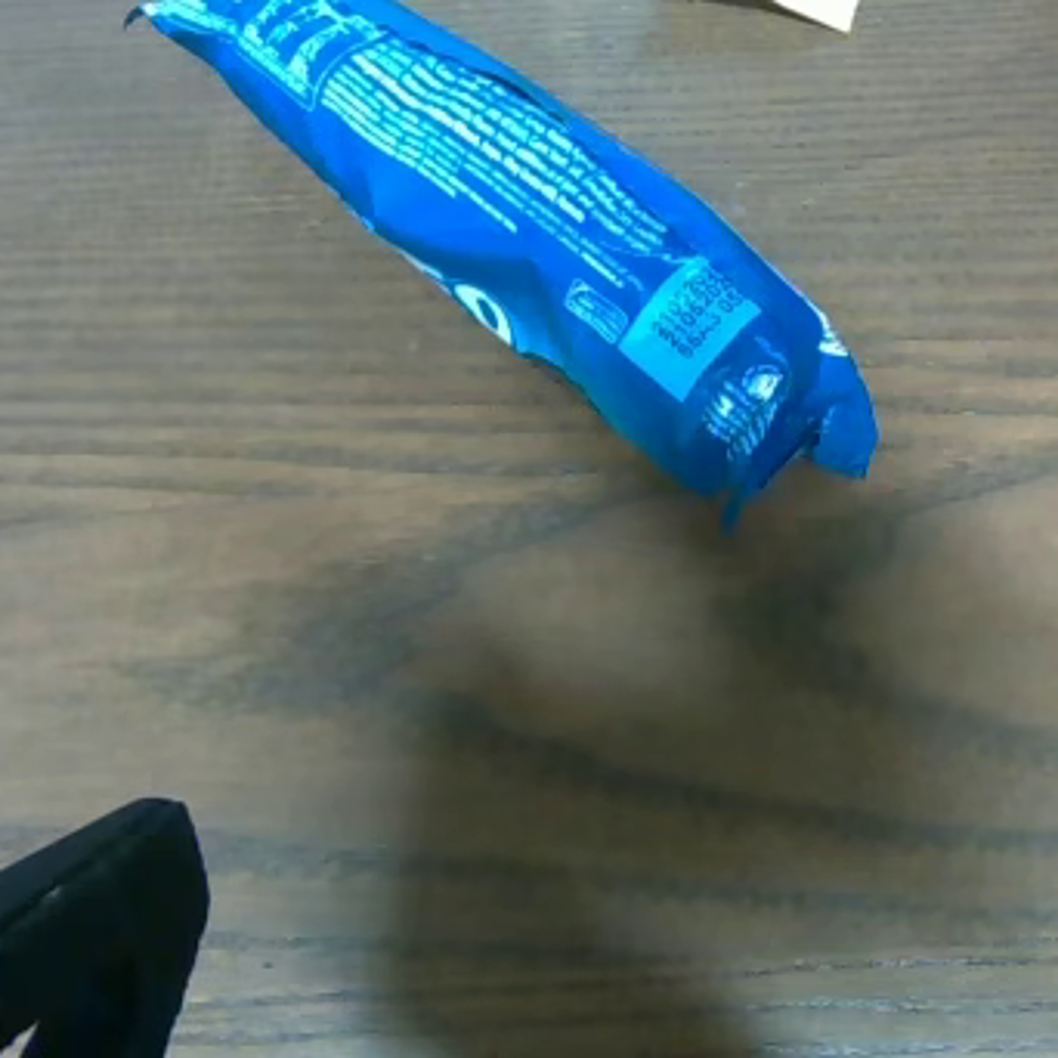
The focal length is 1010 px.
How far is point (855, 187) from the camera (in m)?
0.24
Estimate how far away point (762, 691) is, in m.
0.20
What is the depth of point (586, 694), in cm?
19.9
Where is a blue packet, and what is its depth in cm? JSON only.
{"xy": [524, 208], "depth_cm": 19.4}
